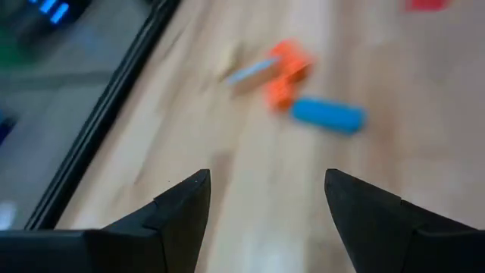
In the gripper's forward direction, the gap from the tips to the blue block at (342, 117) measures 16.1 cm.
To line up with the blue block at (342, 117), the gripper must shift right.
